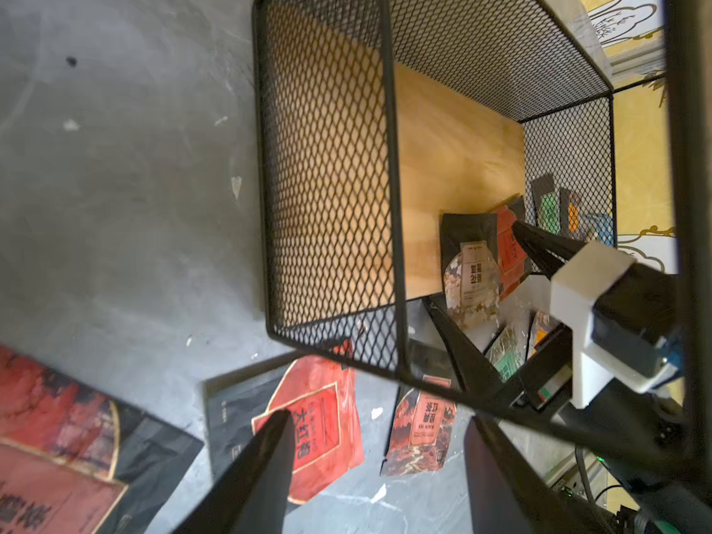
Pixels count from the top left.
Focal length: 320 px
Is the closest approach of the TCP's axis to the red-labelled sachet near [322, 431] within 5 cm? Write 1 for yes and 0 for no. 0
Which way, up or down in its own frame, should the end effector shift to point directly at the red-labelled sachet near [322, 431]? down
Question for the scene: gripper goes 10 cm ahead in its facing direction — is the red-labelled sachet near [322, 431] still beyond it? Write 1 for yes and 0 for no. 0
